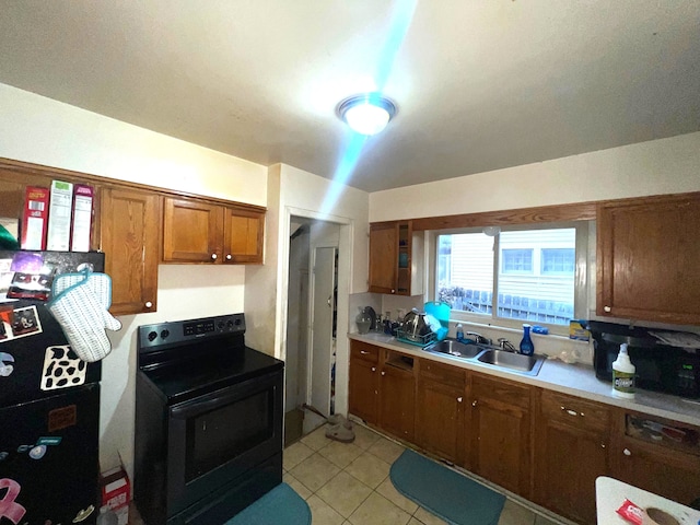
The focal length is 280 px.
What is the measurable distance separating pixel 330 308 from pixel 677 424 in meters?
2.48

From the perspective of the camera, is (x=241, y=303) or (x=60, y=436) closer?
(x=60, y=436)

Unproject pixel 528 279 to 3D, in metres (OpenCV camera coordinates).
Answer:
(1.58, 0.15, 2.52)

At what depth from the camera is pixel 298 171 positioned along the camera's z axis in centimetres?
238

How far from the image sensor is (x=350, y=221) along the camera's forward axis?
2.88m

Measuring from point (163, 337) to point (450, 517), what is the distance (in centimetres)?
219

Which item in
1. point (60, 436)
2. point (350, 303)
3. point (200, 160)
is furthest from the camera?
point (350, 303)

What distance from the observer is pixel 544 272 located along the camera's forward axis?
8.00 ft

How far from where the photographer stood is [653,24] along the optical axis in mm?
930

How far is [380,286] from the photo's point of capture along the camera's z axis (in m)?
2.97

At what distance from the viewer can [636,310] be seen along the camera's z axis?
1.73 metres

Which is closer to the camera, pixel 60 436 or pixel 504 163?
pixel 60 436

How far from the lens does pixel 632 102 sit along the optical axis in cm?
135

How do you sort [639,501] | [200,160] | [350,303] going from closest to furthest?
1. [639,501]
2. [200,160]
3. [350,303]

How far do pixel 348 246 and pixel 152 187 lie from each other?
1696 millimetres

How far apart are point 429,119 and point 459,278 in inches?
70.5

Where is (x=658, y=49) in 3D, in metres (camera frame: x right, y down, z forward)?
(1.12, -0.77, 1.03)

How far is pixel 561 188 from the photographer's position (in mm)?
2055

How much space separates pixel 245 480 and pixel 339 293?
65.1 inches

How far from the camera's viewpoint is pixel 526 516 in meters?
1.82

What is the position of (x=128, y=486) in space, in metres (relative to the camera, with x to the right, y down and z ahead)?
(-1.31, 1.33, 1.69)

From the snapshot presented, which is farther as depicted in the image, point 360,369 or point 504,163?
point 360,369

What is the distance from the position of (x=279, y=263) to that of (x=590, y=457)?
2.35m
